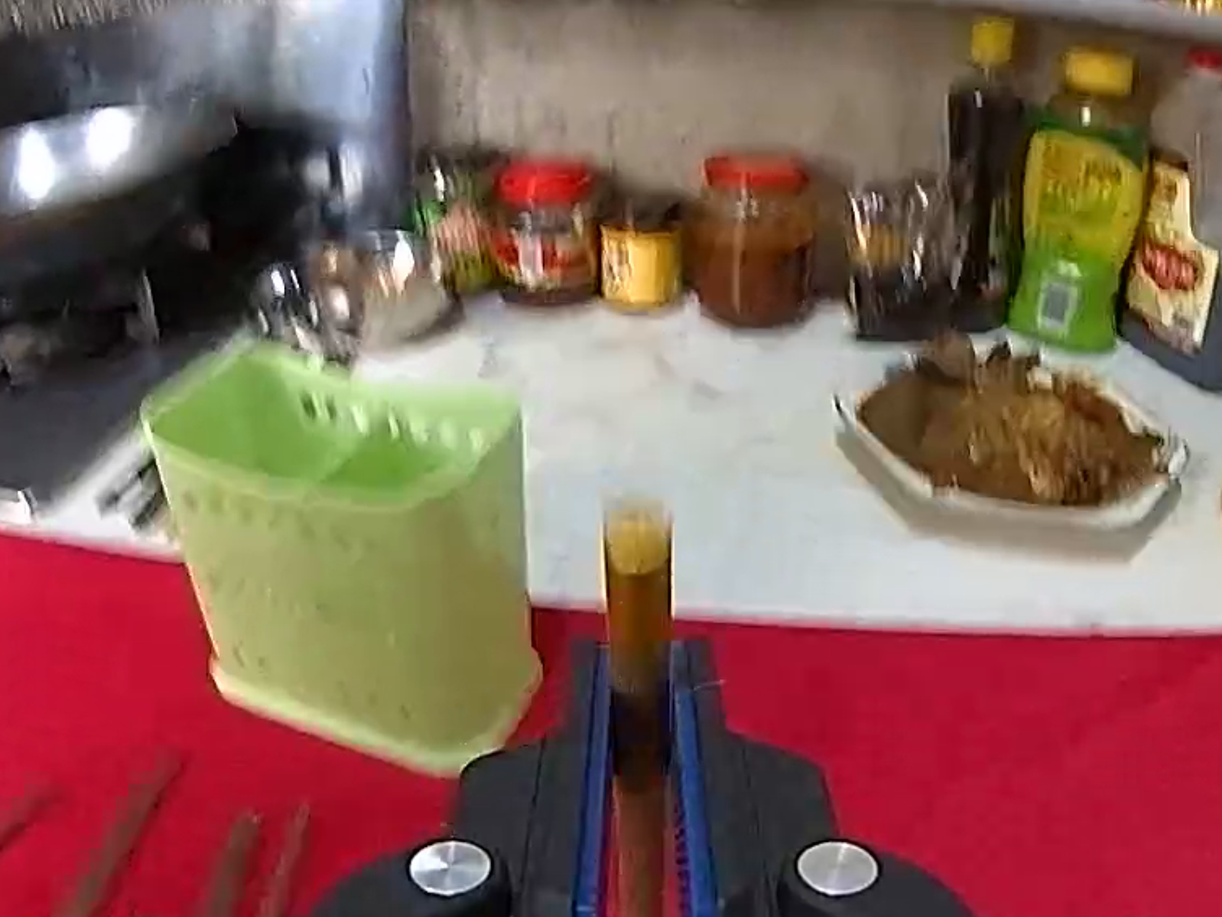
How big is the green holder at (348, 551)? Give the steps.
Real size ≈ 16.6 cm
Edge pixels: (327, 362), (356, 749)
Apparent size = √((356 − 327)² + (749 − 362)²) = 388 px
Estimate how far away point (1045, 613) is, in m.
0.47
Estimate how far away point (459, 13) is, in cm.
77.4
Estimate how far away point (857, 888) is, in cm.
7.3
